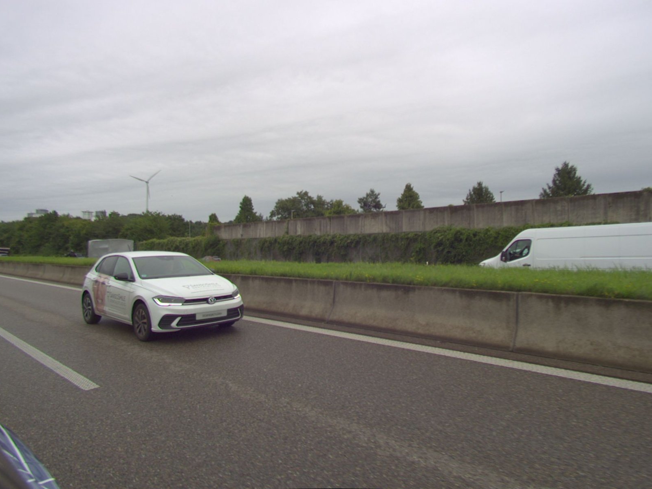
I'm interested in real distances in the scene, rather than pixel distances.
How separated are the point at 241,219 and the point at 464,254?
38.5m

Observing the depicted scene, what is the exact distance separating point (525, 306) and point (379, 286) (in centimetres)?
250

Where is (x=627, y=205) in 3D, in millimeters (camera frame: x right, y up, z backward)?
(21533, 2690, -28483)

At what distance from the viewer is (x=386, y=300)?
7212 millimetres

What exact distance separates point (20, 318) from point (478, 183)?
5138 centimetres

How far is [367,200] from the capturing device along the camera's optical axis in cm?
6474

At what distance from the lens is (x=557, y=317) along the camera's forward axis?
5358mm

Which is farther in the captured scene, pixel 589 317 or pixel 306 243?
pixel 306 243

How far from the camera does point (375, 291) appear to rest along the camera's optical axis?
7.42 metres

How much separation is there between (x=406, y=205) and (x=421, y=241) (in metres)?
5.53

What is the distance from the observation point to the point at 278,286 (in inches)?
362

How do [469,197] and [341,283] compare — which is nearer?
[341,283]

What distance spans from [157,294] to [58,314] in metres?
2.91

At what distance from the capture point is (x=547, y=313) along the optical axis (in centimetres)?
543

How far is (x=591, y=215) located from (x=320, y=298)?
29642 millimetres

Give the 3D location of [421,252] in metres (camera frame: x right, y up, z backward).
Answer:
(9.20, -0.70, -38.66)

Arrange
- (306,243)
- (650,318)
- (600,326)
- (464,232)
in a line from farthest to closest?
(306,243), (464,232), (600,326), (650,318)

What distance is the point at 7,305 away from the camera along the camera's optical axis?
472 inches

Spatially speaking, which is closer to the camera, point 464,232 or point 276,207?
point 464,232

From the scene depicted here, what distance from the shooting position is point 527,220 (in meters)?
33.1

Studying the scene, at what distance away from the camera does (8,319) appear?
934 cm

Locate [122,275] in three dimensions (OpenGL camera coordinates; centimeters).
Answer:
(-454, -66, -919)

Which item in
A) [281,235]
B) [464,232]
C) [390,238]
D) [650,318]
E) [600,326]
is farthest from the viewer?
[281,235]
